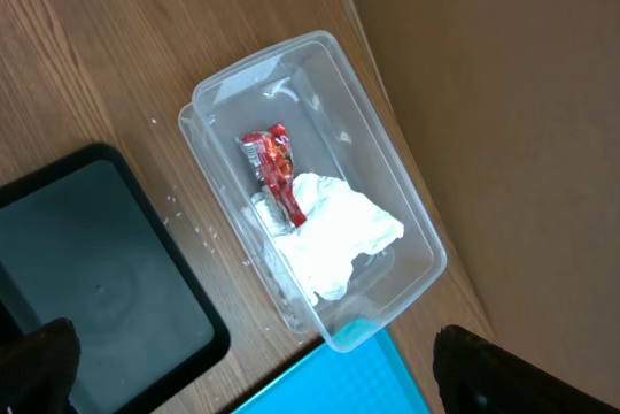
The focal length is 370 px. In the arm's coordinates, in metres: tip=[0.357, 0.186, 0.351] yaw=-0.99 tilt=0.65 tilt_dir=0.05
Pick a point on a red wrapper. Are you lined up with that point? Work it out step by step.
Red wrapper: pixel (265, 144)
Spot straight below the gripper: (146, 264)
Offset right in the image ~ 0.137 m
Offset up in the image ~ 0.149 m
Image right, in the arm's axes = (cos(yaw), sin(yaw)) = (cos(-0.99), sin(-0.99)) = (0.549, -0.836)
Image up, in the arm's axes = (-sin(yaw), cos(yaw)) = (0.836, 0.549)
Move = offset right * image right + offset up * image up = 0.137 * (0.549, -0.836) + 0.149 * (0.836, 0.549) = (0.200, -0.033) m
Target = tip + move = (0.357, 0.186) + (0.200, -0.033) = (0.557, 0.153) m
Length of the move = sqrt(0.200**2 + (-0.033)**2) = 0.203 m
Lined up (within 0.02 m)? 0.203 >= 0.02, so no
